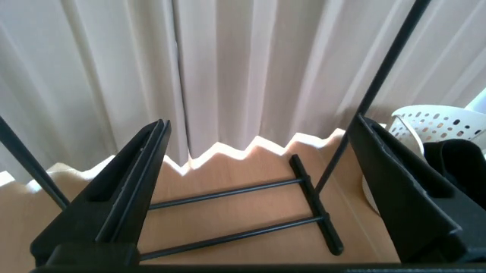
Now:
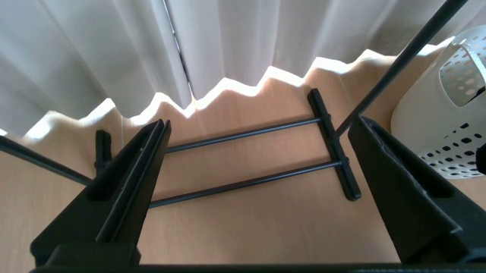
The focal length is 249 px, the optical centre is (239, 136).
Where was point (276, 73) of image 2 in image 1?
[262, 142]
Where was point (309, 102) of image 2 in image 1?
[291, 166]
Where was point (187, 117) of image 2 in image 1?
[183, 174]
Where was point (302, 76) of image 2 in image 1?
[284, 146]
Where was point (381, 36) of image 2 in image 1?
[347, 116]
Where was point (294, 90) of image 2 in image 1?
[277, 157]
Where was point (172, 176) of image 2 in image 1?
[165, 229]
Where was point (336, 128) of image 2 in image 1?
[315, 186]
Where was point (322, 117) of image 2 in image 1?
[302, 177]
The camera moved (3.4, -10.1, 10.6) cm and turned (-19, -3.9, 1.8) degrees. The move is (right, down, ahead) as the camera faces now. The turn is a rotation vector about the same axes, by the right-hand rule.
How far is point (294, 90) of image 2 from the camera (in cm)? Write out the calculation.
Match in image 1: (277, 157)
Lens distortion: small
Corrected for the turn = (277, 157) rotated by (19, 3.9, -1.8) degrees = (295, 71)
Parallax in y = 71 − 90 = -19 px
Pixels from centre = 71 − 136 = -65 px
Depth = (focal length × move down − pixels from centre × move ahead) / parallax = (249 × (-10.1) − (-65) × 10.6) / (-19) = (-2514.9 − (-689)) / (-19) = -1825.9 / (-19) = 96.1 cm
